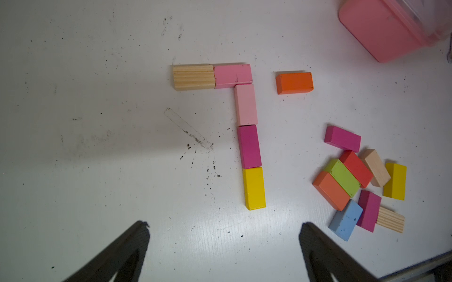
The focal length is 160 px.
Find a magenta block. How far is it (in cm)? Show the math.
Position in the image: (341, 138)
Endpoints: (326, 132), (359, 145)
Size in the image = sqrt((359 - 326)^2 + (145 - 132)^2) = 35 px
True size: about 6.3 cm
Distance from the camera = focal length * true size / size in the image = 160 * 6.3 / 35 = 28.8 cm
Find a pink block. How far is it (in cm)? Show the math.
Position in the image: (231, 74)
Endpoints: (214, 77), (251, 74)
Size in the image = sqrt((251 - 214)^2 + (77 - 74)^2) = 37 px
True size: about 5.9 cm
Distance from the camera = focal length * true size / size in the image = 160 * 5.9 / 37 = 25.5 cm
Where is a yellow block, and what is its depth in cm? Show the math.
Position in the image: (253, 174)
Endpoints: (244, 189), (263, 187)
Size in the image = sqrt((263 - 244)^2 + (189 - 187)^2) = 19 px
True size: about 3.0 cm
Distance from the camera = focal length * true size / size in the image = 160 * 3.0 / 19 = 25.3 cm
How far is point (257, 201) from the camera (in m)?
0.24
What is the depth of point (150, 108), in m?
0.23
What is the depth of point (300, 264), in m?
0.26
